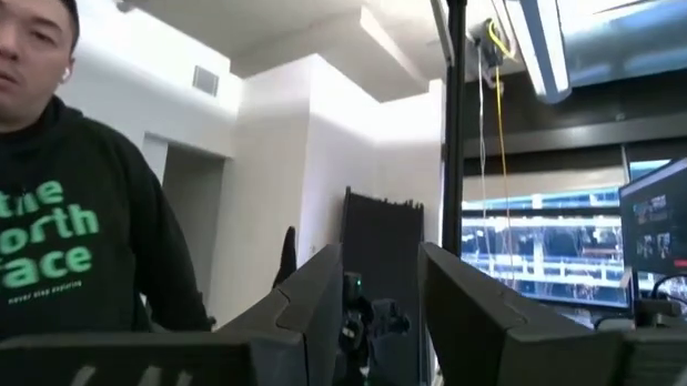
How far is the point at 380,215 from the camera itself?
145.26 inches

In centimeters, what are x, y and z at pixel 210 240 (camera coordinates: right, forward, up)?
(-141.2, 383.8, -50.0)

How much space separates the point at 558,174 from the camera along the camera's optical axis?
363.2cm

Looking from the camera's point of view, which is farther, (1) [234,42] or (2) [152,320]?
(1) [234,42]

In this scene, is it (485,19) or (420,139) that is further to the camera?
(420,139)

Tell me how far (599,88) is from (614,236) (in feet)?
4.81

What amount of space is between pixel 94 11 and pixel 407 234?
11.070 ft

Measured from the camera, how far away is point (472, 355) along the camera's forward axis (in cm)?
7.0

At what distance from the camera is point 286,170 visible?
11.322ft

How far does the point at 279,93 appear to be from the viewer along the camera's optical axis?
3.75 meters

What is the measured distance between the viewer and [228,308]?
11.624 ft

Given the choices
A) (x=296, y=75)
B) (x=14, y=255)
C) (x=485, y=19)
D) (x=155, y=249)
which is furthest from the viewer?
(x=296, y=75)

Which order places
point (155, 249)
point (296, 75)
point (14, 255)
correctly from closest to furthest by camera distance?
point (14, 255) < point (155, 249) < point (296, 75)

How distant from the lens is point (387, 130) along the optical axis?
14.030 ft

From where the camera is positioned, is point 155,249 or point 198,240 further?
point 198,240

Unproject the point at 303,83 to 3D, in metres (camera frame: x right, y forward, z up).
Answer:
(-0.396, 3.595, 1.086)

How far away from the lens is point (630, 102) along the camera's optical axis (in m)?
3.35

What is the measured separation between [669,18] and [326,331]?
390.7 cm

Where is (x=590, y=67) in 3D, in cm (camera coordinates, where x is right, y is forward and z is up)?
(231.1, 330.7, 117.7)

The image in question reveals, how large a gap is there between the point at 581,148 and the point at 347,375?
143.79 inches

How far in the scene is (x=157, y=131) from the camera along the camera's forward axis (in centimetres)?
331.3

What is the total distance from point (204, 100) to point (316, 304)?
13.263 feet

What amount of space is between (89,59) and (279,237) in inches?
83.99
